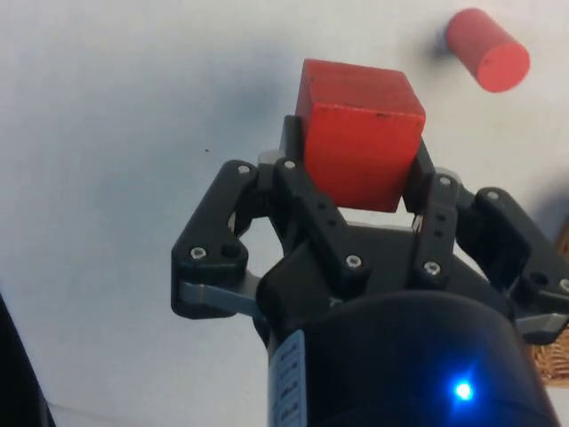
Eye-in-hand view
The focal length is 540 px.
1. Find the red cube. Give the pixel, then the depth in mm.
(358,130), 193mm
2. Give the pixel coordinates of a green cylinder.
I don't see any green cylinder in this image.
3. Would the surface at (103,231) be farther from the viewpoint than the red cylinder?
yes
